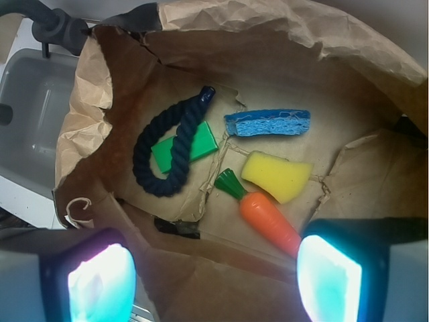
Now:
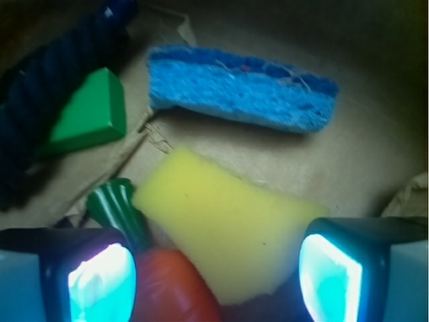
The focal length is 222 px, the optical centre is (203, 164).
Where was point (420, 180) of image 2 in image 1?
[348, 145]
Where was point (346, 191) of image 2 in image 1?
[321, 152]
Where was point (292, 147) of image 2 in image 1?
[295, 137]
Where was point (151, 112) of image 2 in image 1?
[228, 136]
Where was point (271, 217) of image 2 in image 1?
[292, 170]
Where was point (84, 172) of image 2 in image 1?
[204, 169]
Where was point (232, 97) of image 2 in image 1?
[269, 129]
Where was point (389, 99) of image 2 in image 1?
[337, 106]
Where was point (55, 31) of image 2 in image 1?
[156, 98]
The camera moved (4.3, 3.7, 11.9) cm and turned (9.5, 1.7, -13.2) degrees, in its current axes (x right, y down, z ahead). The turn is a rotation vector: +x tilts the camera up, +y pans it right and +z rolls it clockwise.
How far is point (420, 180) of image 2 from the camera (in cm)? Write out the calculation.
Match in image 1: (348, 145)
Lens distortion: too large to triangulate
Depth by eye: about 6.7 cm
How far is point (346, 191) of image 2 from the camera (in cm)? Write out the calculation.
Match in image 1: (321, 152)
Lens distortion: too large to triangulate
Depth by eye: about 8.9 cm
